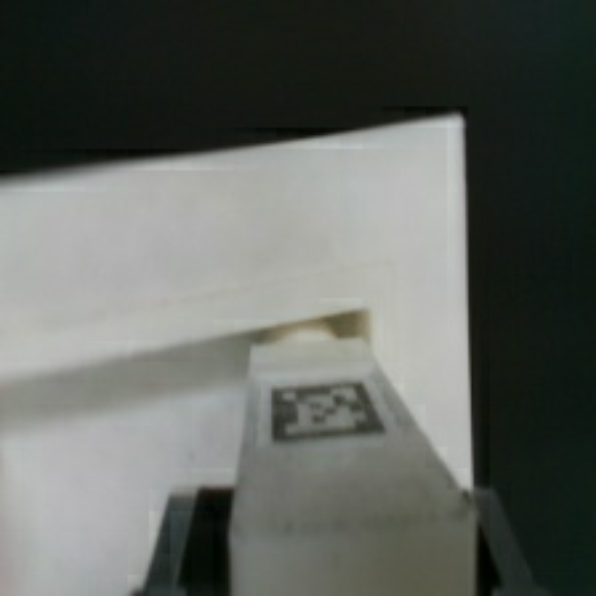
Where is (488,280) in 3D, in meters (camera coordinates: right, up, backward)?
(0.064, 0.002, -0.145)

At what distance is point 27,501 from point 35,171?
0.060m

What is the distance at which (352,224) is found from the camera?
11.1 cm

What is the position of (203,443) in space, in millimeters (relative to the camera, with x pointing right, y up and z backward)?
(-33, -28, -139)

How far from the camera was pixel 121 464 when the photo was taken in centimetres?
13.8

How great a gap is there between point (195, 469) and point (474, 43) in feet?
0.395

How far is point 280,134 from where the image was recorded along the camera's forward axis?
136 mm

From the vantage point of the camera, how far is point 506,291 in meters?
0.145

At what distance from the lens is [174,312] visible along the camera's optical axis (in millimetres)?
109

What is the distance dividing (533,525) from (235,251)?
0.124 meters

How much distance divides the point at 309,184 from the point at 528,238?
3.27 inches

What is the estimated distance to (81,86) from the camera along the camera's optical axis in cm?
13.0

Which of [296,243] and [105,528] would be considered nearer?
[296,243]

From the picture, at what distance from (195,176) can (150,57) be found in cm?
4.0

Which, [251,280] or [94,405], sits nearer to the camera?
[251,280]

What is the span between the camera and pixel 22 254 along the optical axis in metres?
0.106

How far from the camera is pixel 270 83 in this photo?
134mm

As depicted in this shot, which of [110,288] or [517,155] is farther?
[517,155]

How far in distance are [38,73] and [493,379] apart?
0.521 feet

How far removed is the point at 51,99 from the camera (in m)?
0.130

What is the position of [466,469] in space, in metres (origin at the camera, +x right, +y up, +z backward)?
(0.047, -0.028, -0.119)
